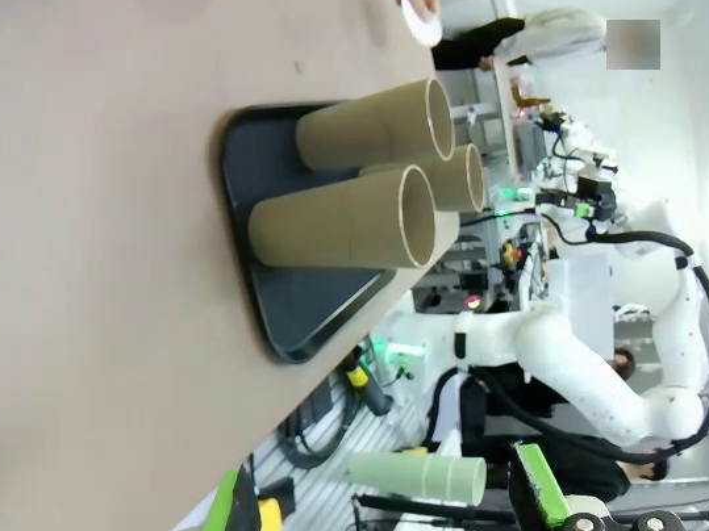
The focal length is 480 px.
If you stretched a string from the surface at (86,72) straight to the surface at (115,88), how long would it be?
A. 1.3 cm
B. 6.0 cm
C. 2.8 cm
C
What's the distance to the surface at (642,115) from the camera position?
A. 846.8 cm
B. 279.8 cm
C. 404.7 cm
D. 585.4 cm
C
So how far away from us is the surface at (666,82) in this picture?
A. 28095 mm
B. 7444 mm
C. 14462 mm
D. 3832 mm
D
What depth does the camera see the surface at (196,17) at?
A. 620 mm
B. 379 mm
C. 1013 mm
B
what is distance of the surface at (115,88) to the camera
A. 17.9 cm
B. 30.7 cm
B
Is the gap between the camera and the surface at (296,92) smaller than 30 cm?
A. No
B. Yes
A
